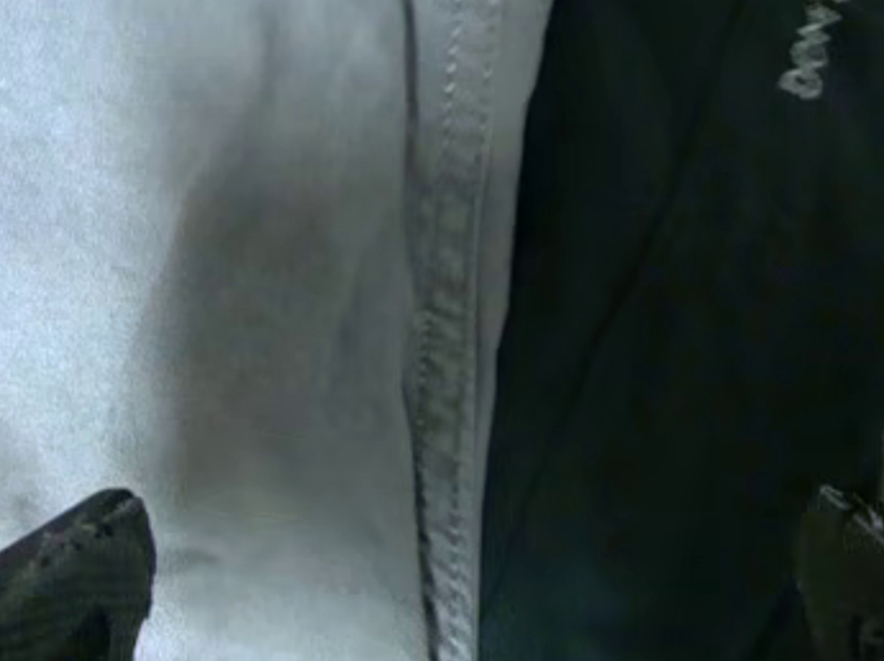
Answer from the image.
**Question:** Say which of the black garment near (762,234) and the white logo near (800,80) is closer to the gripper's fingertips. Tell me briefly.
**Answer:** The black garment sits closer.

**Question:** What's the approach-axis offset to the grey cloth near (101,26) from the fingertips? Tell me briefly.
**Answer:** I'd say 2.9 inches.

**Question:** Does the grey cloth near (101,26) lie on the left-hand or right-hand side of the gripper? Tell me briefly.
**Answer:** I'd say left.

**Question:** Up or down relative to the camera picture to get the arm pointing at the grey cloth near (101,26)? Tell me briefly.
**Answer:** Shift up.

